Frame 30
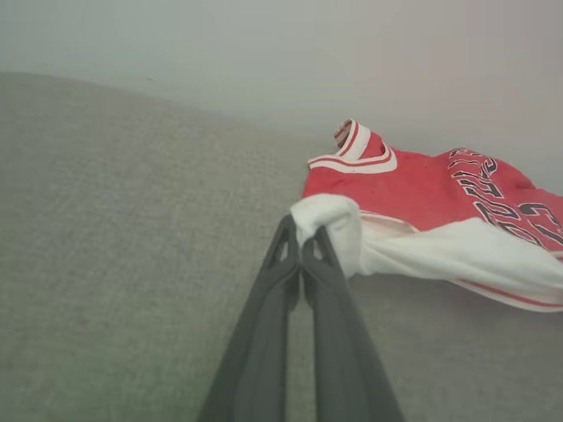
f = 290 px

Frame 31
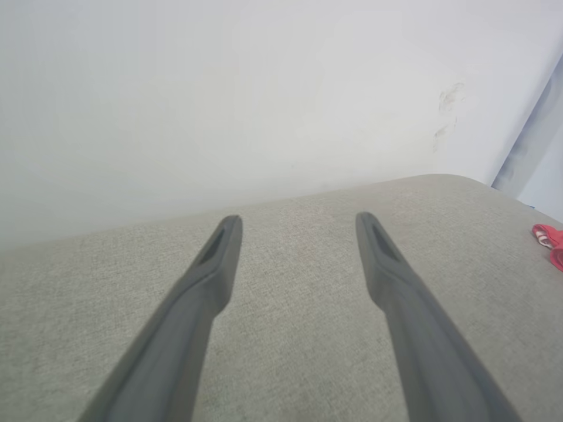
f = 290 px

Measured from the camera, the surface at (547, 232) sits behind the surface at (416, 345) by 11 inches.
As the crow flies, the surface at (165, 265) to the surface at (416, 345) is 9 inches.
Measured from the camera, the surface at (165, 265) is 10 inches away.
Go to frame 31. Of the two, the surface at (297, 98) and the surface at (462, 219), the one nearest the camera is the surface at (462, 219).
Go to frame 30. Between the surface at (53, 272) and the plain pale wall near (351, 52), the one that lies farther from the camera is the plain pale wall near (351, 52).
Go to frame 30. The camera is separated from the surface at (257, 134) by 11 inches.
